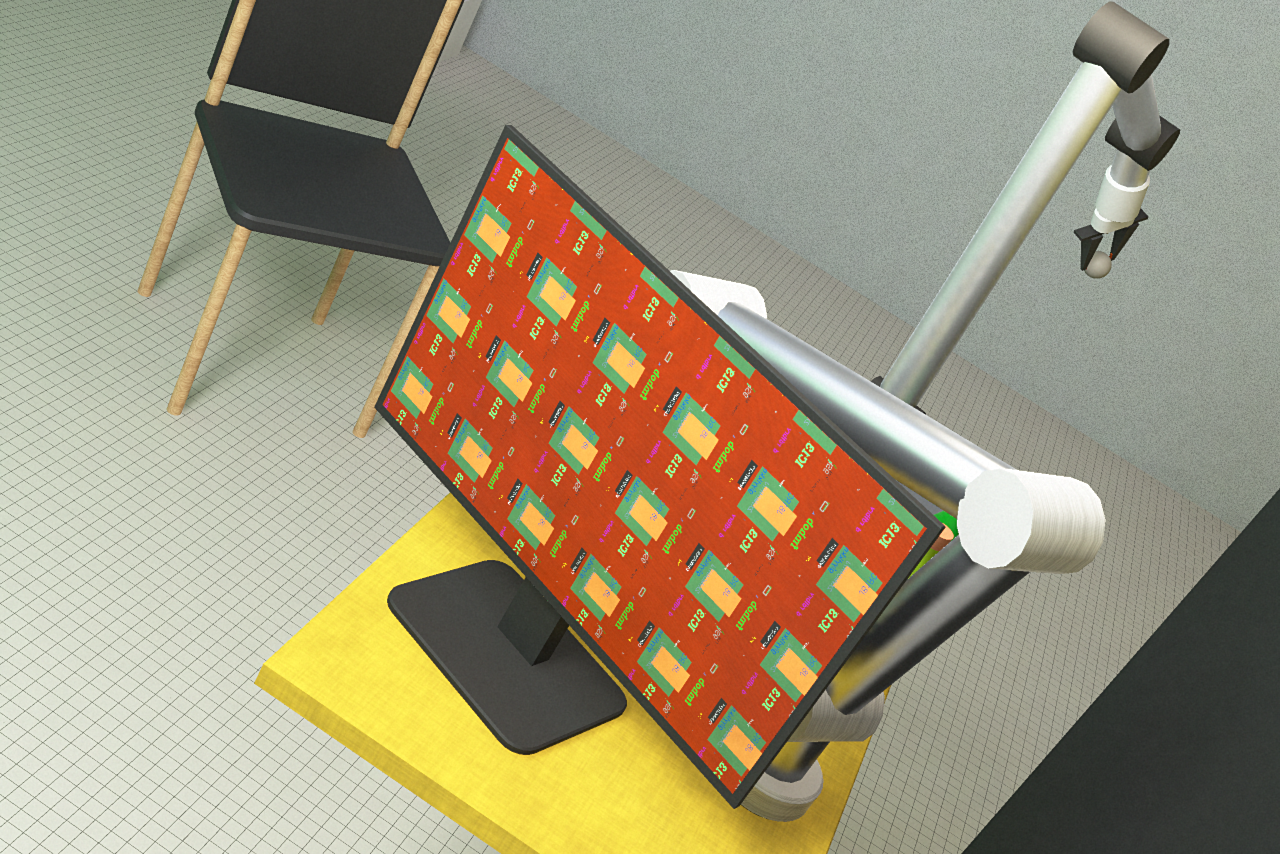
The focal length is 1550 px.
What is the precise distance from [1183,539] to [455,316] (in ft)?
11.89

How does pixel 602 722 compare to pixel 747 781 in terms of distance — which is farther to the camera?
pixel 602 722

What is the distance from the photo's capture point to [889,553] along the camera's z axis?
1.22 meters

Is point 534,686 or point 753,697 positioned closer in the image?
point 753,697

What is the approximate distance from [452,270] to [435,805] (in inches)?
19.62

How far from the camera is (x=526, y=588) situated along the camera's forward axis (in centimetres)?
149.5

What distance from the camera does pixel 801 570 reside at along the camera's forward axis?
1.28 meters

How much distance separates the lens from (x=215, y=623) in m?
2.56

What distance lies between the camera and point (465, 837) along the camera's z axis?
2443 mm

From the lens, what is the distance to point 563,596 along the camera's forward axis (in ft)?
4.76

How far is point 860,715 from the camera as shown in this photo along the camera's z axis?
1459 mm

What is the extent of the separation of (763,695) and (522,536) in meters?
0.29

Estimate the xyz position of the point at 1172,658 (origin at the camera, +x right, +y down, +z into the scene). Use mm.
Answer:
(664, 289, 1935)

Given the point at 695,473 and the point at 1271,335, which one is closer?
the point at 695,473

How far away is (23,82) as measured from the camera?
143.08 inches

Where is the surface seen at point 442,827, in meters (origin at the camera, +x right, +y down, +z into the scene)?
(-0.310, 0.630, 2.438)

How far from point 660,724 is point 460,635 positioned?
22.4cm
